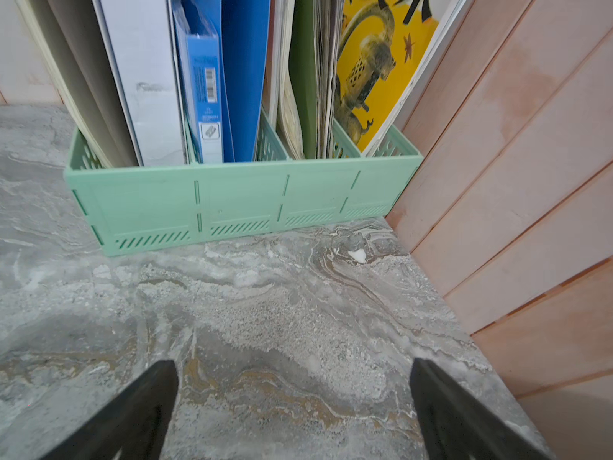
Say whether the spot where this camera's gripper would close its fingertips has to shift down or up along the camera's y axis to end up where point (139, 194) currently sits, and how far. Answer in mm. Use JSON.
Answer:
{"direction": "up", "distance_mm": 75}

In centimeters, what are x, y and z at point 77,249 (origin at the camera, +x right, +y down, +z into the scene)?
(-21.0, 1.7, 22.6)

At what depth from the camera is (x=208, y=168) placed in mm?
198

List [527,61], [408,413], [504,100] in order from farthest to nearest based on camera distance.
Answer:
[504,100] > [527,61] > [408,413]

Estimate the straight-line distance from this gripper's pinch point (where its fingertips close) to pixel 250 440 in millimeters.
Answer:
124

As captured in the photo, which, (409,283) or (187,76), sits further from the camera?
(409,283)

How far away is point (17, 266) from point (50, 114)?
235mm

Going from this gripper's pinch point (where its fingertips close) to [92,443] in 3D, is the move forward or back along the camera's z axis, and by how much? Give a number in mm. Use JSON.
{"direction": "back", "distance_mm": 38}

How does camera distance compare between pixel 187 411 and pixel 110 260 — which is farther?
pixel 110 260

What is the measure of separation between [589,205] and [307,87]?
0.26 meters

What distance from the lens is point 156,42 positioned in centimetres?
17.4

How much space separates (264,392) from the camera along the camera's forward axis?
0.20 m

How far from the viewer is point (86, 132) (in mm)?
188

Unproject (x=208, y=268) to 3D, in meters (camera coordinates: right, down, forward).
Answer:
(-0.096, 0.034, 0.247)

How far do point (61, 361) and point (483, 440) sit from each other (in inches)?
9.73

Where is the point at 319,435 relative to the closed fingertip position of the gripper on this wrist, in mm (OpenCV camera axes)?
(13, 90, 94)

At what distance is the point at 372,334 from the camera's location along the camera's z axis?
250 mm

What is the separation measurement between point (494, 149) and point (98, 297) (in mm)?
398

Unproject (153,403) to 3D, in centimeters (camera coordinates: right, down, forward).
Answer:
(-4.8, 5.0, 7.9)

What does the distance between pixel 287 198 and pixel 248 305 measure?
10.2 centimetres

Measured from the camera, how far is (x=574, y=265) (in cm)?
23.3

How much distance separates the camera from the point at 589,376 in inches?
9.17

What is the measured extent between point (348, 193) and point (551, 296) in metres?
0.21

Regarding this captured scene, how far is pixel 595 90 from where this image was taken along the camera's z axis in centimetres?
20.9

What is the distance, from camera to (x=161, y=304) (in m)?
0.22

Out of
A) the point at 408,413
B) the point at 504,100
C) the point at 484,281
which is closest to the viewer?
the point at 408,413

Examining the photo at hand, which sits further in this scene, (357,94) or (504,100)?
(357,94)
